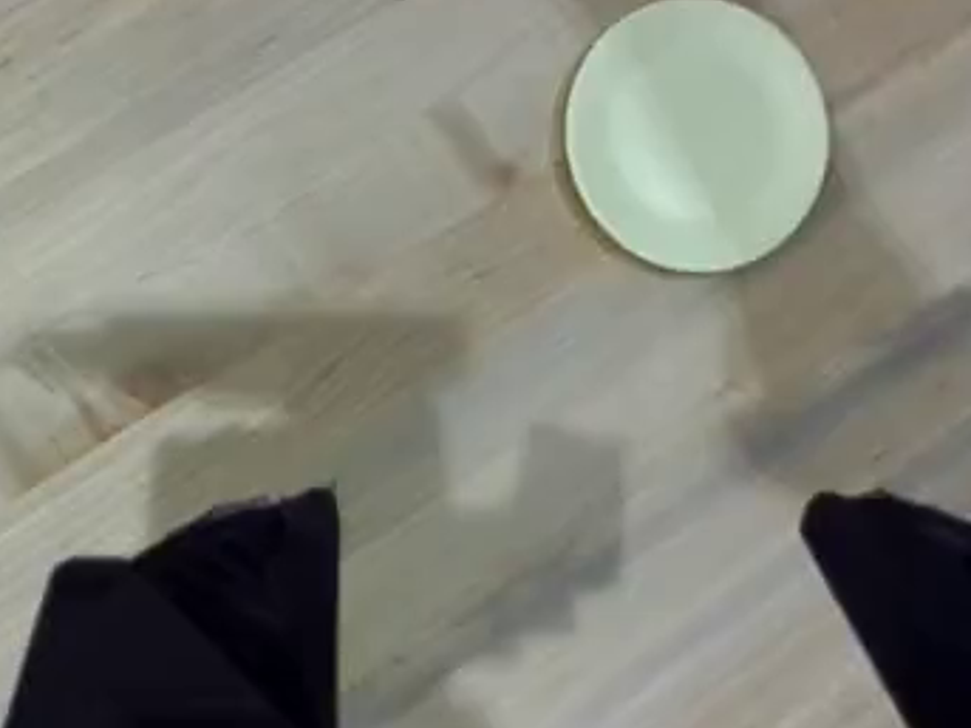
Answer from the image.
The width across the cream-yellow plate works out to 11.6 cm.
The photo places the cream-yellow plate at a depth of 43.4 cm.
